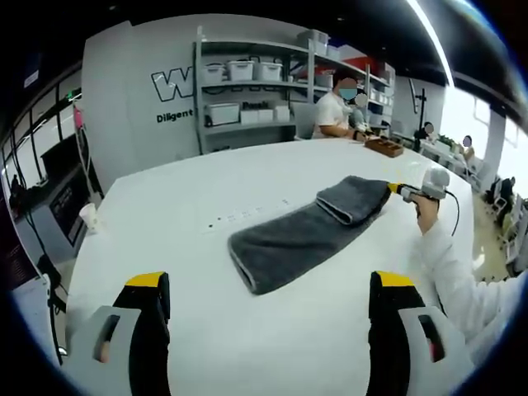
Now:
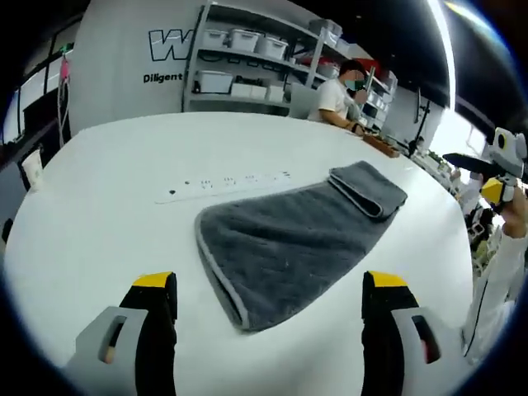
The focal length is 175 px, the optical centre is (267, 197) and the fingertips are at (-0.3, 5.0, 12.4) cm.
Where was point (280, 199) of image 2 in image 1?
[278, 221]
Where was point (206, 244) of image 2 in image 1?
[235, 253]
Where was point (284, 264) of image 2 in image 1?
[278, 260]
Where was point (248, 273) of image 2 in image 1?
[258, 266]
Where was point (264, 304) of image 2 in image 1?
[266, 279]
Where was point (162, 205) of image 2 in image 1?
[204, 235]
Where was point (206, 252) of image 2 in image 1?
[236, 258]
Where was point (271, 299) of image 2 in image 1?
[269, 277]
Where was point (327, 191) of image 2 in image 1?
[314, 210]
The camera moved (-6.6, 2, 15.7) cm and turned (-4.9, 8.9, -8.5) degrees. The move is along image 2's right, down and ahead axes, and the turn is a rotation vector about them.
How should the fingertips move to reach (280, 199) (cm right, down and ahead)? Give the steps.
In image 1: (278, 221)
Lens distortion: small
With the camera's turn undone = (278, 221) rotated by (4.9, -8.9, 8.5) degrees = (248, 205)
Parallax in x = 248 - 280 = -32 px
Pixels from centre = 248 - 267 = -19 px
Depth = (focal length × move right - pixels from centre × move ahead) / parallax = (175 × (-6.6) - (-19) × 15.7) / (-32) = (-1155 - (-298.3)) / (-32) = -856.7 / (-32) = 26.8 cm
Right of the camera = (x - centre x) × depth / focal length = (280 - 267) × 26.8 / 175 = 2.0 cm
Down from the camera = (y - centre y) × depth / focal length = (199 - 197) × 26.8 / 175 = 0.3 cm
Offset = (right, down, depth) - fingertips = (2.0, 0.3, 26.8) - (-0.3, 5.0, 12.4) = (2.3, -4.7, 14.4) cm
Between the fingers? no
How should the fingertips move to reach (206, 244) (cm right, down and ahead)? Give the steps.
In image 1: (235, 253)
Lens distortion: small
With the camera's turn undone = (235, 253) rotated by (4.9, -8.9, 8.5) degrees = (200, 232)
Parallax in y = 232 - 244 = -12 px
Pixels from centre = 232 - 197 = 35 px
Depth = (focal length × move down - pixels from centre × move ahead) / parallax = (175 × 2 - 35 × 15.7) / (-12) = (350 - 549.5) / (-12) = -199.5 / (-12) = 16.6 cm
Right of the camera ≈ -6.2 cm
Down from the camera ≈ 4.8 cm
Offset = (right, down, depth) - fingertips = (-6.2, 4.8, 16.6) - (-0.3, 5.0, 12.4) = (-5.9, -0.2, 4.2) cm
Between the fingers? no
